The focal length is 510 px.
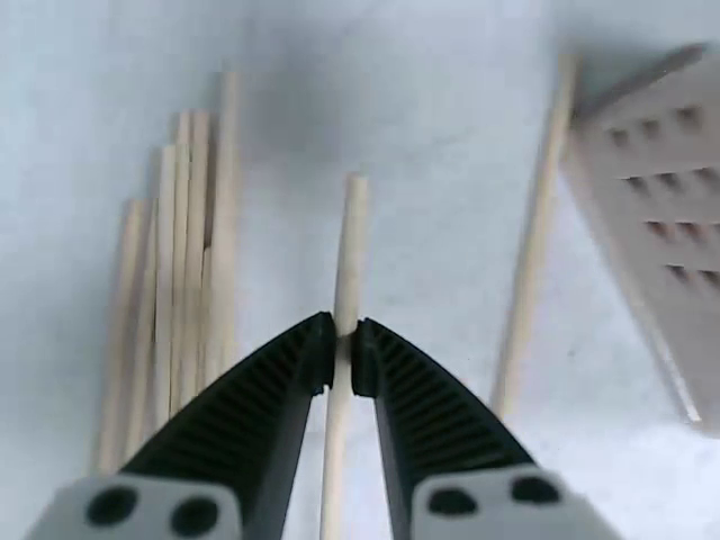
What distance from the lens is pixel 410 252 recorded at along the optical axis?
0.638 feet

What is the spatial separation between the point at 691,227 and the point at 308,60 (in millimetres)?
135

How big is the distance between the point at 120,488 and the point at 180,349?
12.0 cm

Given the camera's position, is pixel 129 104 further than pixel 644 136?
Yes

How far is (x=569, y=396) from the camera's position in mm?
202

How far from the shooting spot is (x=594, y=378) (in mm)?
201

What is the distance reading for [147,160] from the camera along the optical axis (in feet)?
0.619

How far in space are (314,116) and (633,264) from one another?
0.126m

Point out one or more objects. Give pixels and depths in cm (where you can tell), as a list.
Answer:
- single chopstick (352, 242)
- basket wall (654, 214): 15.4 cm

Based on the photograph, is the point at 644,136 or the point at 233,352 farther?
the point at 233,352

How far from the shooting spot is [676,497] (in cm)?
20.6

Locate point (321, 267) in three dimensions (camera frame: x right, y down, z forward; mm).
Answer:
(-13, 2, 194)

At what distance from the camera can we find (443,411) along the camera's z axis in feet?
0.324

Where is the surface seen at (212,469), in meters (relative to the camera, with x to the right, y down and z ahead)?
(-0.023, 0.033, 0.083)

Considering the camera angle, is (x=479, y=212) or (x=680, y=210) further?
(x=479, y=212)

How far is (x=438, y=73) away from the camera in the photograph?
18.9 centimetres

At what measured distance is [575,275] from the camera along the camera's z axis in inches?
7.75

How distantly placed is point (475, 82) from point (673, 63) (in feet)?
0.245
